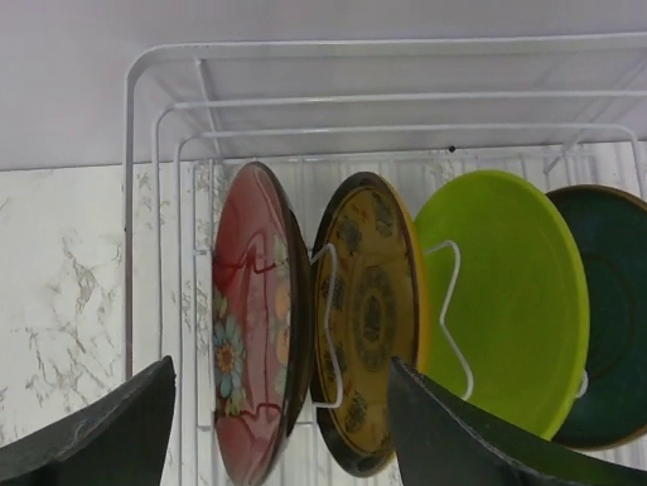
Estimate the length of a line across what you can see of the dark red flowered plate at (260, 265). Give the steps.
Actual size ≈ 13.3 cm
Edge pixels: (262, 164), (262, 482)
Size in pixels = 482 - 164 = 318 px
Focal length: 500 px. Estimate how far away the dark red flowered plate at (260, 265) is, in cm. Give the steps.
Depth = focal length * actual size / size in pixels = 500 * 13.3 / 318 = 20.9 cm
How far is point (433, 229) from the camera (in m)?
0.274
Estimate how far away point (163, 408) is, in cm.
13.5
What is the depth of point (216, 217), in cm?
34.4
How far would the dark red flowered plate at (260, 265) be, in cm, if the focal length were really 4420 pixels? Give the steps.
Depth = focal length * actual size / size in pixels = 4420 * 13.3 / 318 = 184.9 cm
